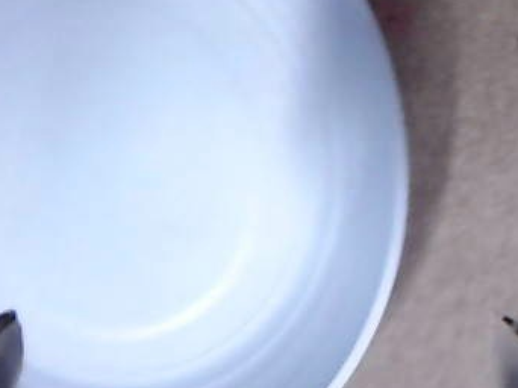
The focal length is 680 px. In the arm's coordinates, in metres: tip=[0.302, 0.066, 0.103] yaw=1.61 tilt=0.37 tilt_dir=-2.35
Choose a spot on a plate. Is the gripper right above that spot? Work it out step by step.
Plate: pixel (93, 102)
Going straight down, the gripper lands at: (347, 266)
Offset right in the picture ~ -0.085 m
Offset up in the picture ~ 0.049 m
Picture right, in the arm's axes = (cos(yaw), sin(yaw)) = (cos(1.61), sin(1.61)) = (-0.039, 0.999)
Picture up, in the arm's axes = (-sin(yaw), cos(yaw)) = (-0.999, -0.039)
Move = offset right * picture right + offset up * picture up = -0.085 * (-0.039, 0.999) + 0.049 * (-0.999, -0.039) = (-0.046, -0.087) m
Goal = tip + move = (0.302, 0.066) + (-0.046, -0.087) = (0.256, -0.021) m
Distance to move = sqrt((-0.046)**2 + (-0.087)**2) = 0.098 m
Lined up (within 0.02 m)? 0.098 >= 0.02, so no
